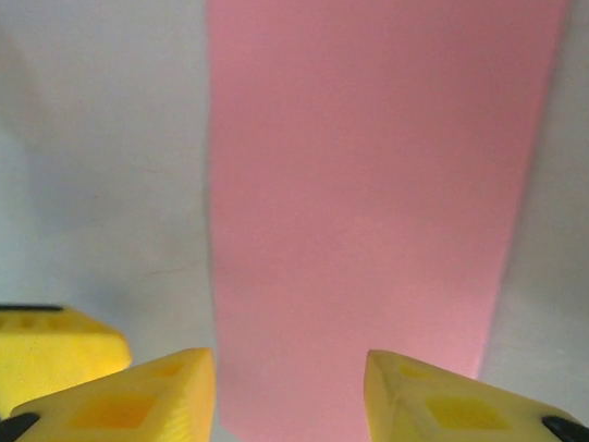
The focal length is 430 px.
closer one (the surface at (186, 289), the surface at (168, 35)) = The surface at (168, 35)
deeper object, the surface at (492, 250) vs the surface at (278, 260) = The surface at (278, 260)
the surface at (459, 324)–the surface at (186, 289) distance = 0.111 m
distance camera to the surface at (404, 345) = 0.130 m
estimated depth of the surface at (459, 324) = 0.118 m
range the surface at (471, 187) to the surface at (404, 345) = 0.053 m
